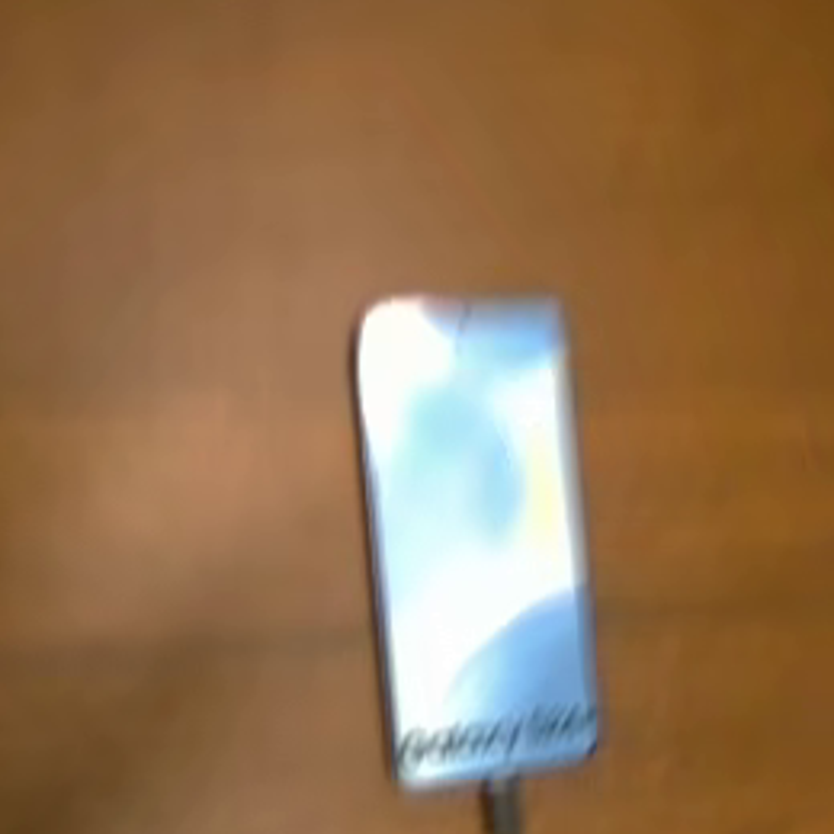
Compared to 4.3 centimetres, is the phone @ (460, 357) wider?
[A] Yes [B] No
A

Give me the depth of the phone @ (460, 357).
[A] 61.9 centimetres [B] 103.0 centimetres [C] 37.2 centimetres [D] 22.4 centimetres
C

